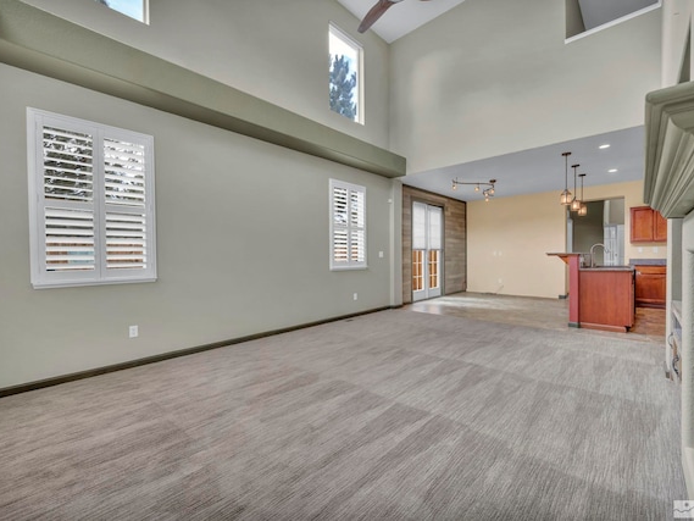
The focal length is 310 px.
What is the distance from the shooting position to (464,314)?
5.94m

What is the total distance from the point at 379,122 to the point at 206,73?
3572 millimetres

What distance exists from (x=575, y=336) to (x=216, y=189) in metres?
5.31

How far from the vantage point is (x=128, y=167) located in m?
3.37

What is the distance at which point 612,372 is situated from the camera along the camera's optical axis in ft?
9.57

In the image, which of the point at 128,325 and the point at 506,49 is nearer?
the point at 128,325

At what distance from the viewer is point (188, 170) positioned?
3.81 meters

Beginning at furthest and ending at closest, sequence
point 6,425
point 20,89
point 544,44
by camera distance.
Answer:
1. point 544,44
2. point 20,89
3. point 6,425

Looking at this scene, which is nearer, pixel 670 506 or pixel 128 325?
pixel 670 506

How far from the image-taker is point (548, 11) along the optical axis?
4624 millimetres

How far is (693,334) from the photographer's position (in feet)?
4.71

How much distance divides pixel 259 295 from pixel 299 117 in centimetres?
268

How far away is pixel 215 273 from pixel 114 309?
3.62 ft

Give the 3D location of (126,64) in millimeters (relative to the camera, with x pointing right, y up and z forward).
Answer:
(-2133, 1903, 3046)

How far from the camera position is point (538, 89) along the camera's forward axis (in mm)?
4663

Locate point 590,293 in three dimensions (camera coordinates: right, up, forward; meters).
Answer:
(3.82, -0.52, 4.64)

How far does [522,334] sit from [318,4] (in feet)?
20.5

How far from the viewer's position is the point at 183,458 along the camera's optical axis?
1.84 m

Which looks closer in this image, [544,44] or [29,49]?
[29,49]

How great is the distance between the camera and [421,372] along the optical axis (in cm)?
302

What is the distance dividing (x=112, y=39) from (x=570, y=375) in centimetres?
543

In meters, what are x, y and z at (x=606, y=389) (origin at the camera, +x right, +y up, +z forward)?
(2.24, -1.11, 2.55)

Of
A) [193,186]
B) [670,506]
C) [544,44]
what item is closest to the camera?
[670,506]
